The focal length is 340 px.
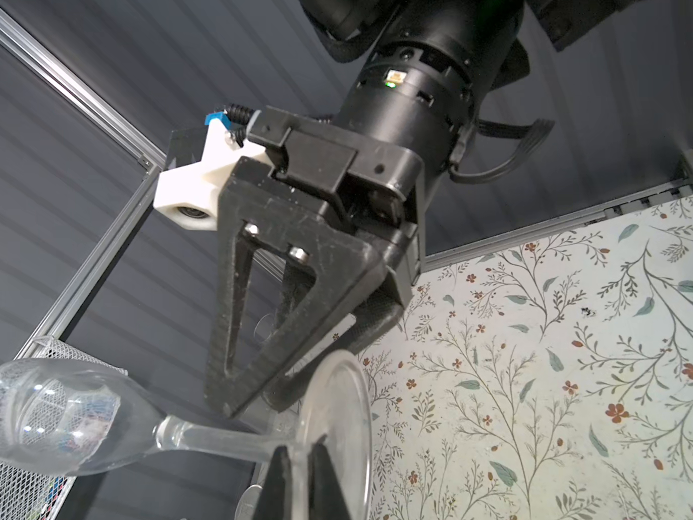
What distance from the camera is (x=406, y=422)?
54.0 cm

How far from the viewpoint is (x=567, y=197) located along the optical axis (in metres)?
0.614

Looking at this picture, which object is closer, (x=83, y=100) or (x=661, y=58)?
(x=661, y=58)

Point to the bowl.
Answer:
(45, 418)

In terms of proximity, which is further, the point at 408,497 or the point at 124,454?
the point at 408,497

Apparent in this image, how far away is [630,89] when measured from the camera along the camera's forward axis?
1.590 feet

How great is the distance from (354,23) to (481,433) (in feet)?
1.580

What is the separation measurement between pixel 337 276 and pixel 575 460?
0.438 meters

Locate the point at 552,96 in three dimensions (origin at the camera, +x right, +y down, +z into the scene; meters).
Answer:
(0.266, -0.201, 0.499)

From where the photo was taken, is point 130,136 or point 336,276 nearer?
point 336,276

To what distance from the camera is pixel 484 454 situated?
459 millimetres

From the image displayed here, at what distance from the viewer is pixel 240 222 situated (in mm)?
129

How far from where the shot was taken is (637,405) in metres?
0.407

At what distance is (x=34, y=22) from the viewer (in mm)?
496

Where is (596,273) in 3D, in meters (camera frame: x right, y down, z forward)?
(0.330, 0.018, 0.508)

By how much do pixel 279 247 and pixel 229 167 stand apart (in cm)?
6.2

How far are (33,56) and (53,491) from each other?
63.6 centimetres

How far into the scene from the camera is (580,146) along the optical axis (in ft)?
1.790
